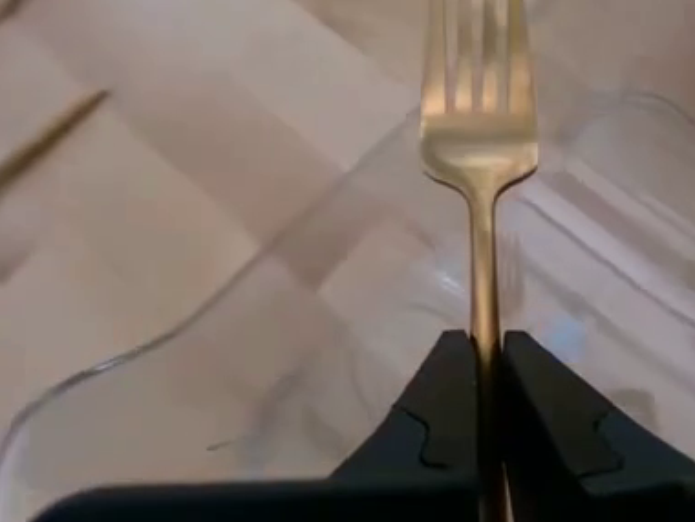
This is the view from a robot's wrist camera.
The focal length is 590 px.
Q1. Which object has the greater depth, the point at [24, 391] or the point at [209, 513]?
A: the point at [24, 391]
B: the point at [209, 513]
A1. A

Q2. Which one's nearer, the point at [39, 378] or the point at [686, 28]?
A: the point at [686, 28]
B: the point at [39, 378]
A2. A

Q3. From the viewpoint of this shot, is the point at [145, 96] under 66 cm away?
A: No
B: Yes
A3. B

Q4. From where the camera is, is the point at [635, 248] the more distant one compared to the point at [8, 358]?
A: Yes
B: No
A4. B

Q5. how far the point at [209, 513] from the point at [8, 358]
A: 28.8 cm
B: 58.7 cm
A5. A

